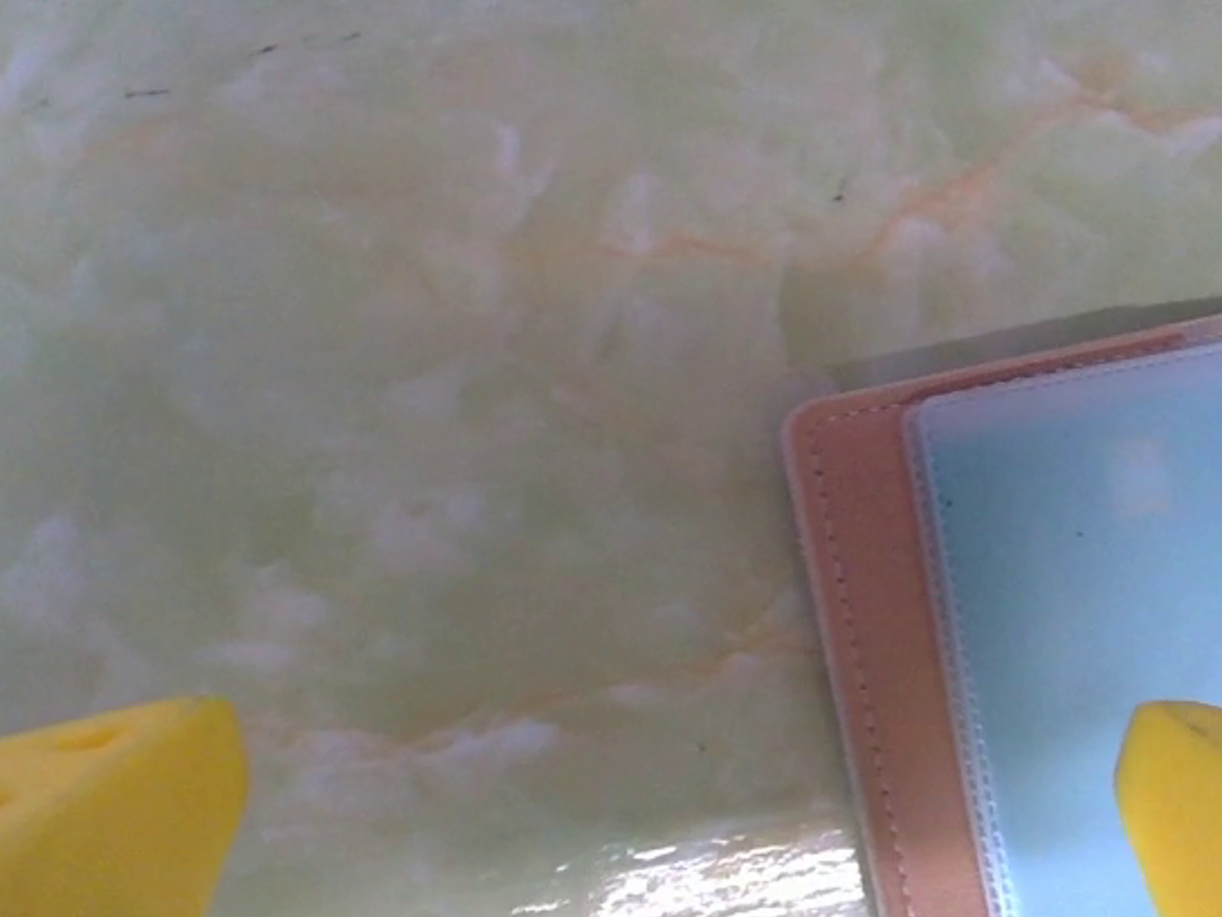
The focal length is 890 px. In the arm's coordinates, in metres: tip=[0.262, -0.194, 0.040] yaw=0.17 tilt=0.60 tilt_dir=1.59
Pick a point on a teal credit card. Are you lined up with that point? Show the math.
Teal credit card: at (1155, 524)
Spot straight below the gripper: (660, 642)
Error right in the picture ≈ 0.067 m
Error up in the picture ≈ 0.017 m
Picture right, in the arm's axes = (cos(yaw), sin(yaw)) = (cos(0.17), sin(0.17)) = (0.986, 0.169)
Picture up, in the arm's axes = (-sin(yaw), cos(yaw)) = (-0.169, 0.986)
Move = error right * picture right + error up * picture up = 0.067 * (0.986, 0.169) + 0.017 * (-0.169, 0.986) = (0.063, 0.028) m
New position = tip + move = (0.262, -0.194) + (0.063, 0.028) = (0.325, -0.166) m
Distance to move = sqrt(0.063^2 + 0.028^2) = 0.069 m
Lined up (within 0.02 m)? 0.069 >= 0.02, so no
